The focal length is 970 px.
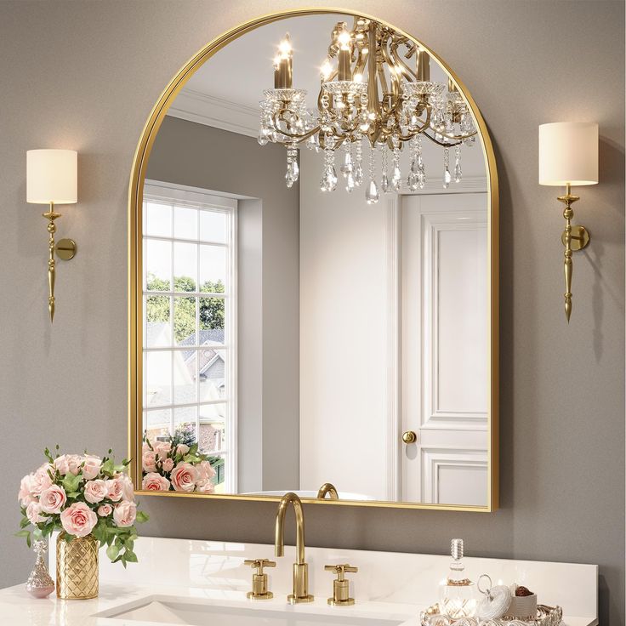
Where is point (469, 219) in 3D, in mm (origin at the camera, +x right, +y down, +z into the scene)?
(386, -231, 2395)

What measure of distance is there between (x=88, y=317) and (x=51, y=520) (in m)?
0.62

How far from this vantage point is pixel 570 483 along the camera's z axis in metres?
2.33

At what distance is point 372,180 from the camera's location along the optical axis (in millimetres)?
2461

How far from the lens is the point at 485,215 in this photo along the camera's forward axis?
2.38 m

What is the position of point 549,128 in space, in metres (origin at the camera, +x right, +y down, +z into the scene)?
(0.55, -0.43, 2.26)

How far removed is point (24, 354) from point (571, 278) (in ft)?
5.12

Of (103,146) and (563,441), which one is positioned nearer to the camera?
(563,441)

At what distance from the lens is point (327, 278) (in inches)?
98.6

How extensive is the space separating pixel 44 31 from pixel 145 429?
120 cm

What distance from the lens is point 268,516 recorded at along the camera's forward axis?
258cm

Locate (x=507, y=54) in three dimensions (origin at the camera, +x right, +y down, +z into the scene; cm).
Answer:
(48, -63, 240)

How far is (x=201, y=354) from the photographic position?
264 cm

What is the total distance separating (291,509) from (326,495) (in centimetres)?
11

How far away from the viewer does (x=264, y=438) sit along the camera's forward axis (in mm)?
2594

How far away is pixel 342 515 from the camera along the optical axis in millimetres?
2514

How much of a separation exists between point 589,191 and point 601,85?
25cm

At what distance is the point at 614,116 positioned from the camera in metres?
2.31

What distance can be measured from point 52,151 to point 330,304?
895mm
